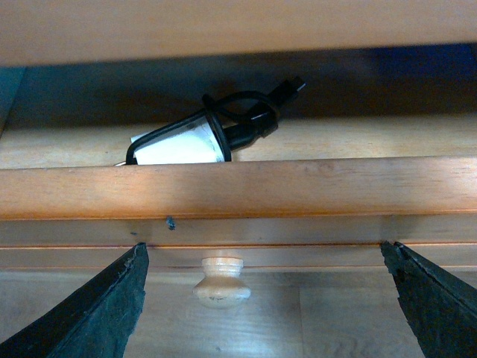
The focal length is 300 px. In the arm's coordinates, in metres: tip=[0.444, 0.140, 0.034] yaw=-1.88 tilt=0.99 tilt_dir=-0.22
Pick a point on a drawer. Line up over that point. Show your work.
Drawer: pixel (239, 186)
Going straight down, the gripper lands at: (262, 249)
Error right in the picture ≈ -0.004 m
Error up in the picture ≈ 0.010 m
Picture right, in the arm's axes = (cos(yaw), sin(yaw)) = (cos(-1.88), sin(-1.88)) = (-0.304, -0.953)
Picture up, in the arm's axes = (-sin(yaw), cos(yaw)) = (0.953, -0.304)
Move = error right × picture right + error up × picture up = -0.004 × (-0.304, -0.953) + 0.010 × (0.953, -0.304) = (0.011, 0.001) m
New position = tip + move = (0.444, 0.140) + (0.011, 0.001) = (0.455, 0.141) m
Distance to move = √(0.011² + 0.001²) = 0.011 m
Already lined up (within 0.02 m)? 0.011 < 0.02, so yes
